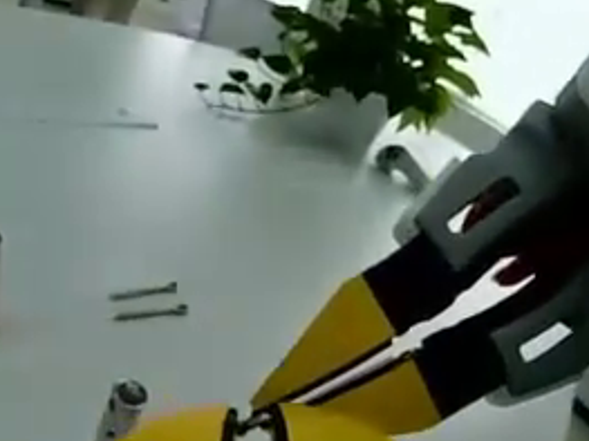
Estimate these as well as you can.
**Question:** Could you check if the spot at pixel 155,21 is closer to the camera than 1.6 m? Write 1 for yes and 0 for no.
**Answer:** 0

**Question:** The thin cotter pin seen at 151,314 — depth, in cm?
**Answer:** about 28.7 cm

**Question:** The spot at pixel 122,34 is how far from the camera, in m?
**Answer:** about 0.983 m

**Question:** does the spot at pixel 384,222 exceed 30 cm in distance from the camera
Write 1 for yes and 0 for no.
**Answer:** 1

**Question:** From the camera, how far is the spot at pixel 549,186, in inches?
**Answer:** about 5.3 in

